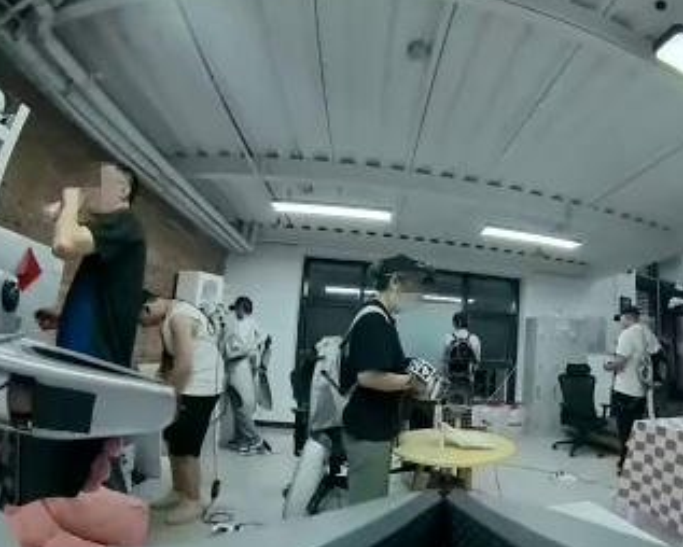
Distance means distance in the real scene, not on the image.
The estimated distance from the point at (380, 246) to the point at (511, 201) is 2.34m.
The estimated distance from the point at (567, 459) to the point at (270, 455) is 3.43m.
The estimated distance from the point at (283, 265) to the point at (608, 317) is 5.50m.
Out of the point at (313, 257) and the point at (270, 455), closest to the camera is the point at (270, 455).
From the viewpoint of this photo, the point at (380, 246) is 5.08m away.
